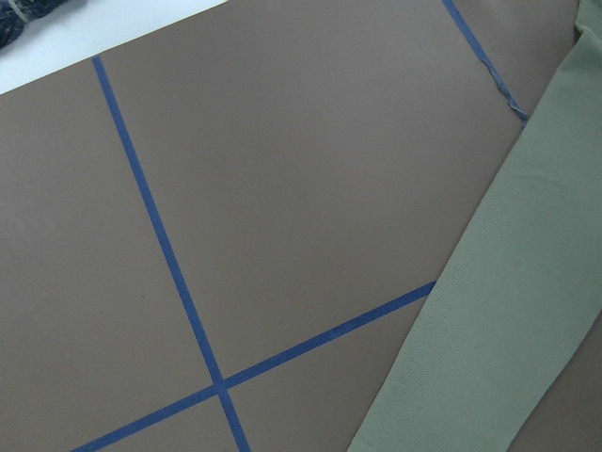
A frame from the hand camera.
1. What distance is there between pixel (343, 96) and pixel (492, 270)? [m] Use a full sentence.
The direct distance between pixel (343, 96) and pixel (492, 270) works out to 0.243 metres.
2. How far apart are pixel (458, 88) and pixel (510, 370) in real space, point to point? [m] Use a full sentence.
From pixel (458, 88) to pixel (510, 370) it is 0.299 metres.
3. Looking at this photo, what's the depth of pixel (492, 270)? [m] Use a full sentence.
From the look of it, pixel (492, 270) is 0.440 metres from the camera.
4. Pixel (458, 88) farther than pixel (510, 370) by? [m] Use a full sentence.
The extra depth of pixel (458, 88) over pixel (510, 370) is 0.066 metres.
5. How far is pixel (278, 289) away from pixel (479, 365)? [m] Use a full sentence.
A straight line from pixel (278, 289) to pixel (479, 365) would be 0.207 metres long.
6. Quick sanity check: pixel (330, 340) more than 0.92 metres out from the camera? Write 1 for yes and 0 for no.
0
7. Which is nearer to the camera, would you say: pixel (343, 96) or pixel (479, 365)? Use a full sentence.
Of pixel (343, 96) and pixel (479, 365), the one in front from the camera's view is pixel (479, 365).
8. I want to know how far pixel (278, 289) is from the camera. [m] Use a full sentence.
The estimated depth of pixel (278, 289) from the camera is 0.443 metres.
